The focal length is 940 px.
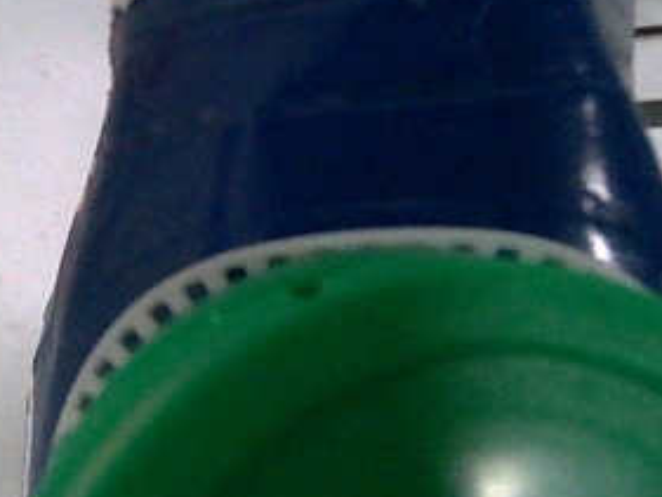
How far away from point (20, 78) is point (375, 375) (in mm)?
252

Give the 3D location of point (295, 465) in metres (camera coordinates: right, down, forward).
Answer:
(-0.003, 0.016, 0.070)

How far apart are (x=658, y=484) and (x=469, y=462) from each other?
0.044 feet

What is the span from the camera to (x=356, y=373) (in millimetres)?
70

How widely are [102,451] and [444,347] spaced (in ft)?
0.08

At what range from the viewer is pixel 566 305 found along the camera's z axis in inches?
2.77

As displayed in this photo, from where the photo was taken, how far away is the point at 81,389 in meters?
0.07

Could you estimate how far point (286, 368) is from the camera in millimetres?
68

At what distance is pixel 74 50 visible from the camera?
0.30 metres

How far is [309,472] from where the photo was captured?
71 millimetres

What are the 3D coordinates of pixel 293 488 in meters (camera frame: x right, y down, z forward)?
(-0.003, 0.017, 0.070)

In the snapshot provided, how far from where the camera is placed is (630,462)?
7.4 cm

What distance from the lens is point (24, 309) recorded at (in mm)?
254

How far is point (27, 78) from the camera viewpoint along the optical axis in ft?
0.96

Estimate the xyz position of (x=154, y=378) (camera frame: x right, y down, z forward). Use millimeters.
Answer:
(-12, 9, 65)
